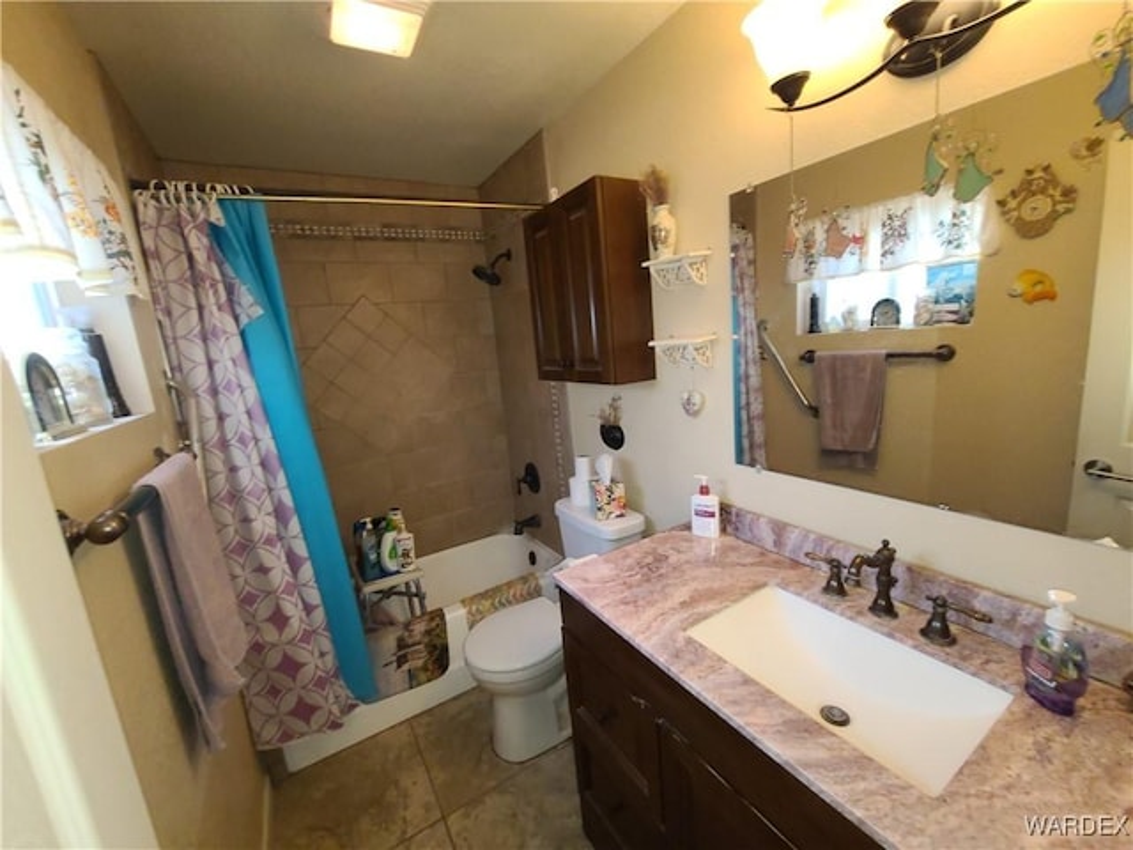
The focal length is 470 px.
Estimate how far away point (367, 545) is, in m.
2.109
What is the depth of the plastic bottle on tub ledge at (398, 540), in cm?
211.5
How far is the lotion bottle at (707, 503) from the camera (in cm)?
141.4
